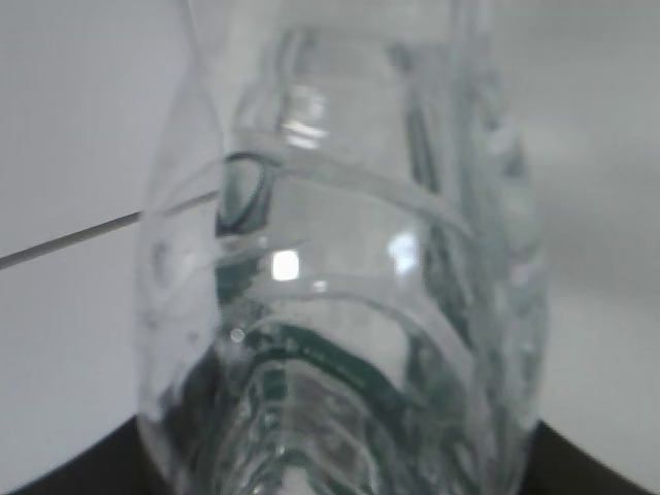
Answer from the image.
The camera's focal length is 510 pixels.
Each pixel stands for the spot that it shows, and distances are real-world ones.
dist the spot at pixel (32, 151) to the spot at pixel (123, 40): 10 centimetres
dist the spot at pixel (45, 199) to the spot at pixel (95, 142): 5 centimetres
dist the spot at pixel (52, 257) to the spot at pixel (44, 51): 14 centimetres
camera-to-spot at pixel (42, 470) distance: 38 centimetres
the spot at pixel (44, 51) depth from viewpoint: 33 centimetres
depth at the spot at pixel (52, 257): 35 centimetres
